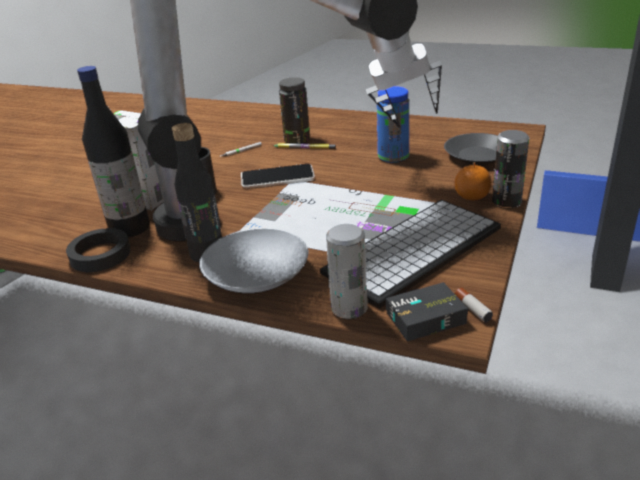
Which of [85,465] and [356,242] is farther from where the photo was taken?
[85,465]

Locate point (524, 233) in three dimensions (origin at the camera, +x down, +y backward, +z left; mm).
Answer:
(-28, -2712, -891)

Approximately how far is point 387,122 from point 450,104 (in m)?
2.969

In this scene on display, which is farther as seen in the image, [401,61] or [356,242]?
[401,61]

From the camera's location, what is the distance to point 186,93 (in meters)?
4.303

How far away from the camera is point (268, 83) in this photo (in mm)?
4710

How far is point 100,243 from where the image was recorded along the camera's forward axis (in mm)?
1122

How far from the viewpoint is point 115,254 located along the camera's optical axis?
3.453 ft

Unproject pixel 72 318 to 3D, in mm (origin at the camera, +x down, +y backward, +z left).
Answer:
(306, -2424, 964)

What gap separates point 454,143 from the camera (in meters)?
1.350

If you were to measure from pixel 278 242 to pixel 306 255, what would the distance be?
87mm

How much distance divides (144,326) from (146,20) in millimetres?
1612

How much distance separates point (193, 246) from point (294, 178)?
318 millimetres

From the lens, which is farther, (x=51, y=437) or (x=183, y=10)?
(x=183, y=10)

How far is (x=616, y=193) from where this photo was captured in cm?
213.4

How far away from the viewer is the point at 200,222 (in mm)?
1008

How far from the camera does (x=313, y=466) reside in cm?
176.7

